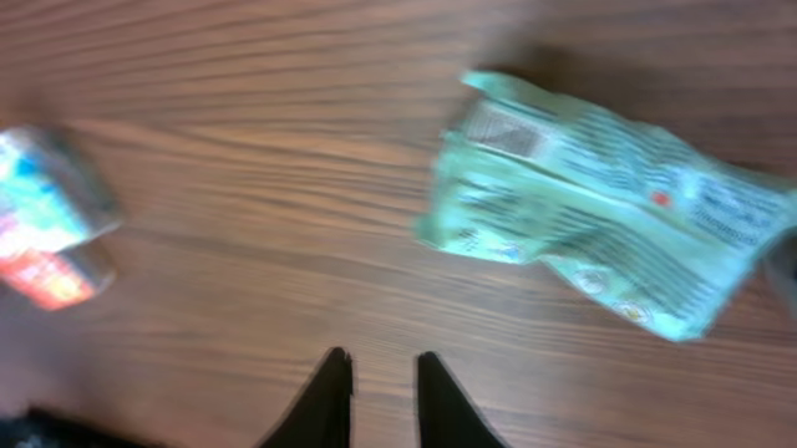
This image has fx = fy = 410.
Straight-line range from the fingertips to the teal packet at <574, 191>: 96 millimeters.
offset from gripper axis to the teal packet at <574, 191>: Right: 65 millimeters, up: 20 millimeters.
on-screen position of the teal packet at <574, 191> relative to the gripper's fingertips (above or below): Above.
